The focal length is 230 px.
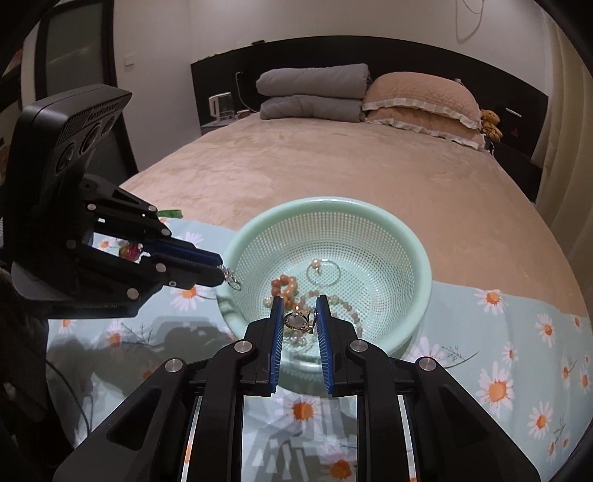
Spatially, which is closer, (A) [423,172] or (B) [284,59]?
(A) [423,172]

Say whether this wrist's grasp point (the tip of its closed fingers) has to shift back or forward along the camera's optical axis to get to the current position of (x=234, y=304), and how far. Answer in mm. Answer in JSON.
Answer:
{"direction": "forward", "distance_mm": 63}

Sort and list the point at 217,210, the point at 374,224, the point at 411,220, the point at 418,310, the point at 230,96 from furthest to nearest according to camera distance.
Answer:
1. the point at 230,96
2. the point at 217,210
3. the point at 411,220
4. the point at 374,224
5. the point at 418,310

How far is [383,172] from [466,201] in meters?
0.222

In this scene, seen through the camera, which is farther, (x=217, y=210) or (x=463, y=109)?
(x=463, y=109)

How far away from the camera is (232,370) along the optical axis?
2.60 inches

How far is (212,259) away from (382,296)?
198 mm

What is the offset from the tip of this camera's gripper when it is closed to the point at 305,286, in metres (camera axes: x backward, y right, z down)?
(-0.152, 0.010, 0.013)

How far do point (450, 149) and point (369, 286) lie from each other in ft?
2.845

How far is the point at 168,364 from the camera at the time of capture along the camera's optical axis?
0.064m

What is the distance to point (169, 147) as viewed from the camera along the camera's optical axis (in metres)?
1.706

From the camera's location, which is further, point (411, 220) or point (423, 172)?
point (423, 172)

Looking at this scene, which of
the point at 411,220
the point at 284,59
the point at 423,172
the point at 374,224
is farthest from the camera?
the point at 284,59

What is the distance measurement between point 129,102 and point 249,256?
1921 mm

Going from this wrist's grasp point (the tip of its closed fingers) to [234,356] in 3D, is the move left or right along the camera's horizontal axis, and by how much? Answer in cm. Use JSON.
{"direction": "left", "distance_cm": 2.3}

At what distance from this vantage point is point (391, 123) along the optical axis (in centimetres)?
99.9

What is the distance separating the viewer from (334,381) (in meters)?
0.067

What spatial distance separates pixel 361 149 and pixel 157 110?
1.818m

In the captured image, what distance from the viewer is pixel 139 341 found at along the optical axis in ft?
0.728

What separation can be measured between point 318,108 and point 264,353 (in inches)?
49.74

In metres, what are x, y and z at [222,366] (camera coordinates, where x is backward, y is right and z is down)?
(-0.068, -0.025, 0.041)

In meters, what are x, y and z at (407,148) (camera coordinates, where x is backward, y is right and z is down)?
(-0.704, 0.407, -0.360)

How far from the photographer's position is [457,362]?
0.586 feet

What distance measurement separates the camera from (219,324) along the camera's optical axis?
247 mm

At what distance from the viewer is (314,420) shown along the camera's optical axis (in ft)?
0.542

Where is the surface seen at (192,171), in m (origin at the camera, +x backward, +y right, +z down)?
(-0.623, -0.319, -0.233)

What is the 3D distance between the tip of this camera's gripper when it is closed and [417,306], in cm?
10.5
